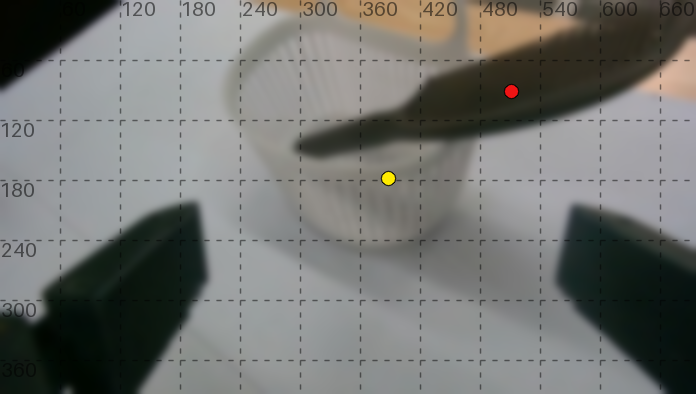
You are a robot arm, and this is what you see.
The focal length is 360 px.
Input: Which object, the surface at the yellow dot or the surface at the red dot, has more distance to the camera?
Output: The surface at the yellow dot is deeper.
